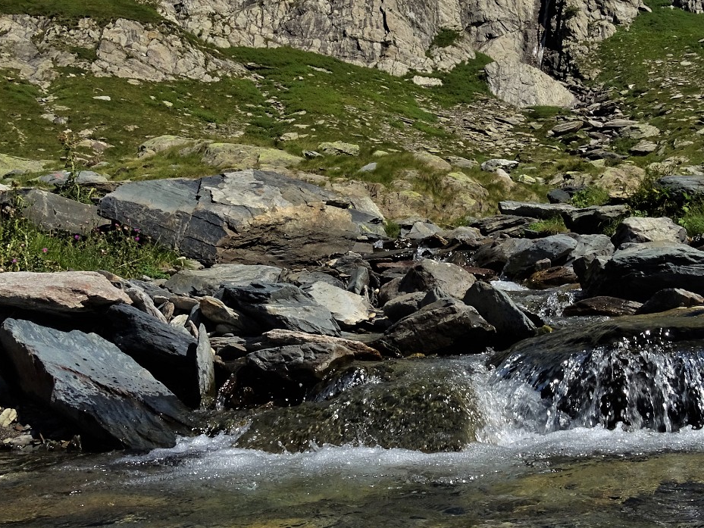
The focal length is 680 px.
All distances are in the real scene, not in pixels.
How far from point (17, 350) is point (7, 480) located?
7.20ft

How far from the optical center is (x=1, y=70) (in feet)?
172

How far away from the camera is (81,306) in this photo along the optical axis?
8.72 meters

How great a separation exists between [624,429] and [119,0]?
228ft

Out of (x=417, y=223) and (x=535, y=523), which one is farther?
(x=417, y=223)

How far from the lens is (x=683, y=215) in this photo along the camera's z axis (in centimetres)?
1799

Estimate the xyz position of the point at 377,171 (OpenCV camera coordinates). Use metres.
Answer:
(0.83, -2.95, 21.42)

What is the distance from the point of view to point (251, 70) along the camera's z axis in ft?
202

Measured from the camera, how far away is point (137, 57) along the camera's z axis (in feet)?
187

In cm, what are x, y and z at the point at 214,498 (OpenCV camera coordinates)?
(-106, 182, 542)

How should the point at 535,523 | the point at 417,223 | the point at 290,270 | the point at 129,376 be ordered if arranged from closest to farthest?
the point at 535,523
the point at 129,376
the point at 290,270
the point at 417,223

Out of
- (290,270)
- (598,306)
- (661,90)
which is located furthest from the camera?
(661,90)

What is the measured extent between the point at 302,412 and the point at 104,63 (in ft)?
178

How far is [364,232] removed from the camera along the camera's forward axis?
1758 centimetres

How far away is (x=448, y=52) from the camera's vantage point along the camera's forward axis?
71.6 meters

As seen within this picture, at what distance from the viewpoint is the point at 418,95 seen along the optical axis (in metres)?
63.5

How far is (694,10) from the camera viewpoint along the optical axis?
239 ft

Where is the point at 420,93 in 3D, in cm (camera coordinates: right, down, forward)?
(658, -1641, 6418)

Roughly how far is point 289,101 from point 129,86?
40.9ft

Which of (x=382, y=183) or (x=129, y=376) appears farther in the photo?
(x=382, y=183)

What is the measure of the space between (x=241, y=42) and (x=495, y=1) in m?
29.3

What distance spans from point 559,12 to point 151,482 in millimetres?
77179

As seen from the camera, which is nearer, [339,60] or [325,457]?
[325,457]
